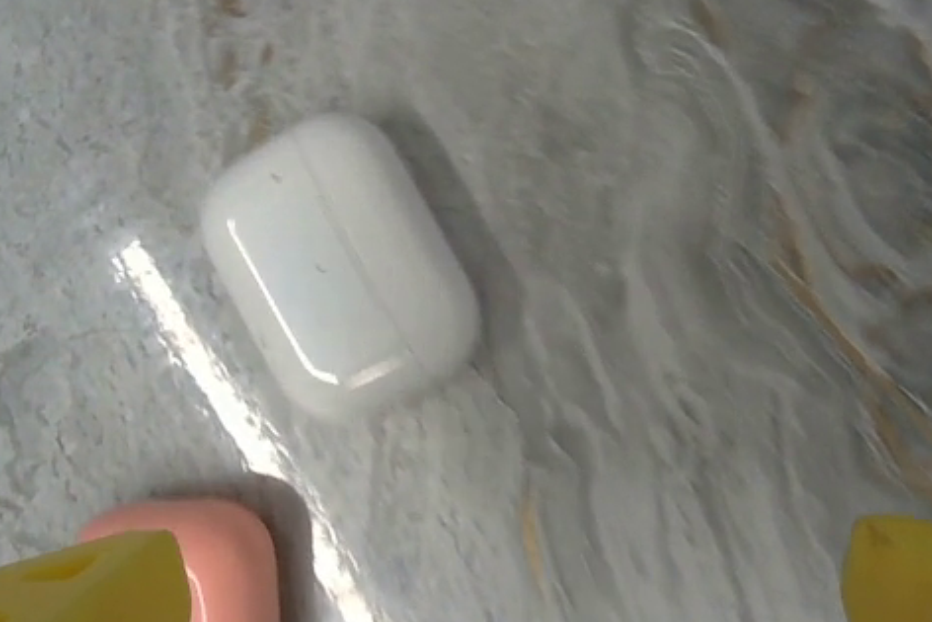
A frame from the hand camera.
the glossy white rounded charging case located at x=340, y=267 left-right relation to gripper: Left.
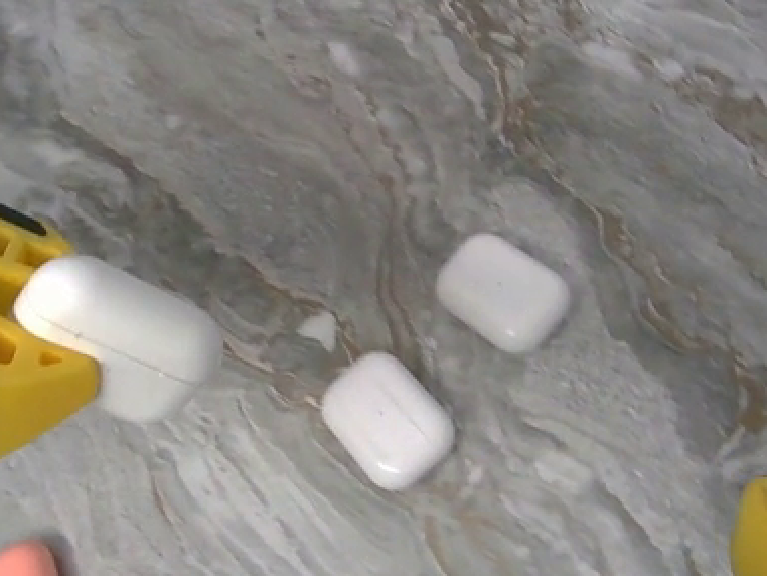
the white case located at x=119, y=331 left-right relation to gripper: Left.
